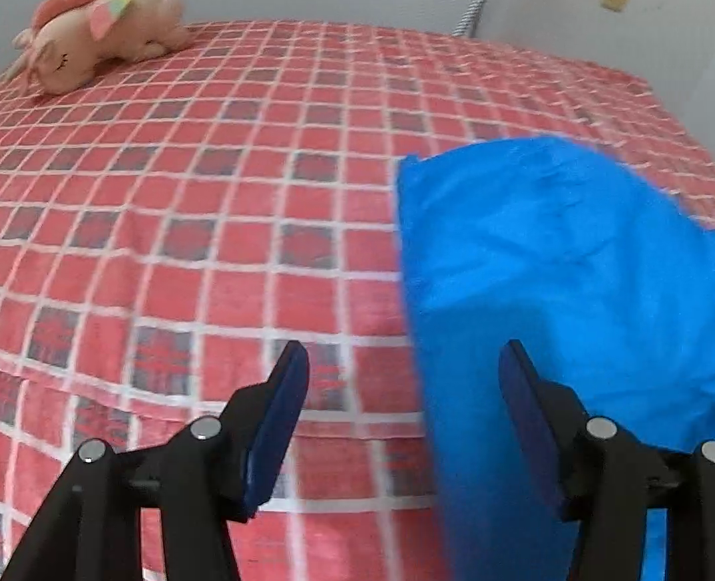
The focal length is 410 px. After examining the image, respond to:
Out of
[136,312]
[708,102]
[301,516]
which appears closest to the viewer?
[301,516]

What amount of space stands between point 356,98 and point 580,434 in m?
0.47

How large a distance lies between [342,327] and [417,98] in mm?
349

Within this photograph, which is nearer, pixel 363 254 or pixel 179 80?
pixel 363 254

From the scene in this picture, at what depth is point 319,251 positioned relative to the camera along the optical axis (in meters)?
0.30

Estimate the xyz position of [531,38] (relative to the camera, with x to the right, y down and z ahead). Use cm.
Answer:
(51.9, -76.8, 99.3)

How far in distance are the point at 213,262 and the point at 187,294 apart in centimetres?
3.2

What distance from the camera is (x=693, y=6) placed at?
0.77 metres

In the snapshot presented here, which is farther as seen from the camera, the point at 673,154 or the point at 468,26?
the point at 468,26

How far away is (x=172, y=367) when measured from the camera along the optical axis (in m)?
0.23

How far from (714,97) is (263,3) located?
159.8 centimetres

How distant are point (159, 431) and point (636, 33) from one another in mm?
1541

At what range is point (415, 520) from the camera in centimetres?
19.0

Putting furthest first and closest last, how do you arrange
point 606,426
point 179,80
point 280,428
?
point 179,80 > point 280,428 > point 606,426

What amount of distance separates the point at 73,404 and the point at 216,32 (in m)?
0.68

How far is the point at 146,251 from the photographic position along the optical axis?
0.28m

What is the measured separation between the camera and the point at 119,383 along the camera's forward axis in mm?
218

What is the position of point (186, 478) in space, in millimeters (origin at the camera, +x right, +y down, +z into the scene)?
(-32, 35, 65)

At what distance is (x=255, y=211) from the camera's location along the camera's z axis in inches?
12.58

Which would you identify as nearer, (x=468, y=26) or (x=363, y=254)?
(x=363, y=254)

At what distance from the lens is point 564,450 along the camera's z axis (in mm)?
70

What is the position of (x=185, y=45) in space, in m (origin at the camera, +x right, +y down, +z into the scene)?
(-0.305, -0.399, 0.557)

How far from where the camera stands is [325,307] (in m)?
0.27
